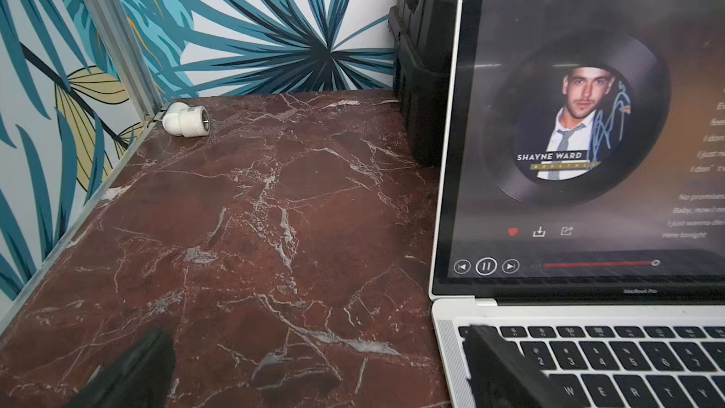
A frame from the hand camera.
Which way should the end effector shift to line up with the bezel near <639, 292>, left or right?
Right.
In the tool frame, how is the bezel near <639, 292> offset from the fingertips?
9.2 inches right, 3.6 inches down, 3.8 inches forward.
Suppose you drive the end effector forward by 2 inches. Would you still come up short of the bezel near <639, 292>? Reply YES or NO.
YES.
